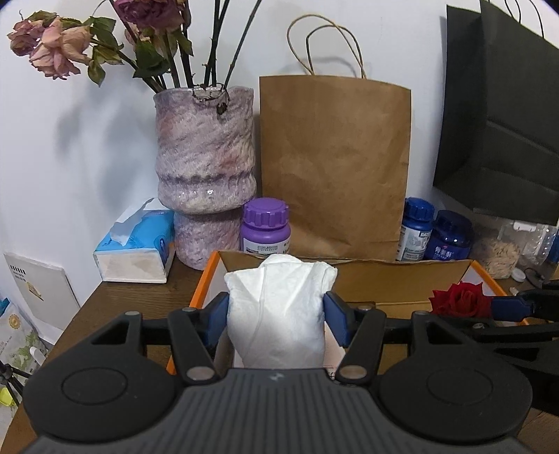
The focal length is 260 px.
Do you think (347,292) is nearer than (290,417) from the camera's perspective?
No

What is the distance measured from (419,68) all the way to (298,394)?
0.439 metres

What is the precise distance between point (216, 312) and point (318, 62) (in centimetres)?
35.8

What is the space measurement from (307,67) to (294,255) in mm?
274

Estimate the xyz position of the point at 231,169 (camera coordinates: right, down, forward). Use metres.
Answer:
(-0.053, -0.073, 0.288)

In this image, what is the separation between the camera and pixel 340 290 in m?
0.294

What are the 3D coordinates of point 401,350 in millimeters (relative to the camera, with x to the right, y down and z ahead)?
(132, 125, 236)

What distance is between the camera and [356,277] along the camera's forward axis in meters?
0.284

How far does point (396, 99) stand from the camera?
0.272 meters

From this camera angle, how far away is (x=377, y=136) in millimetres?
292

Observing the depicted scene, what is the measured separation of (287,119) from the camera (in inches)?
12.13

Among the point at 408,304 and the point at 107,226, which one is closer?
the point at 408,304

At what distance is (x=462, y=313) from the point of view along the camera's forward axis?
0.142 metres

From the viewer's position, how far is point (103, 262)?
293mm

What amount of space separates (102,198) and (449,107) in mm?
645

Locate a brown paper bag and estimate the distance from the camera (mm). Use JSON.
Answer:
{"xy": [333, 161], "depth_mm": 312}

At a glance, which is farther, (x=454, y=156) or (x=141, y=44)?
(x=454, y=156)

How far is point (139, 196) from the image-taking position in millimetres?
431
